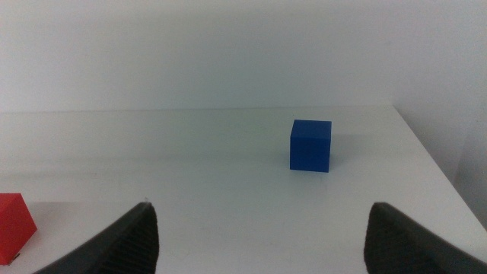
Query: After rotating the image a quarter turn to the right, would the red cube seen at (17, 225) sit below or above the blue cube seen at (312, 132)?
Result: above
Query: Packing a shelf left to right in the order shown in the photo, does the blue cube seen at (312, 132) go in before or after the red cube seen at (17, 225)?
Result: after
